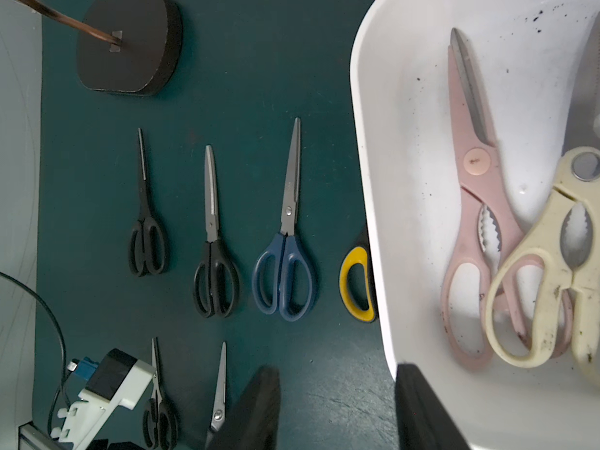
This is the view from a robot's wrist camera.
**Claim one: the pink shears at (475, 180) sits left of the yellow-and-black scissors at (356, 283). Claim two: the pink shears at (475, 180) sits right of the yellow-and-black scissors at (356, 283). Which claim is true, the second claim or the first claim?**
the second claim

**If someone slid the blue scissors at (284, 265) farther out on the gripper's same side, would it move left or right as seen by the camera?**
left

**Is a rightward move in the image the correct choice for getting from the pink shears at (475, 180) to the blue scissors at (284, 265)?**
no

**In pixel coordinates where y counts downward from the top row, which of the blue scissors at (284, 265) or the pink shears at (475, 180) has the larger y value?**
the blue scissors

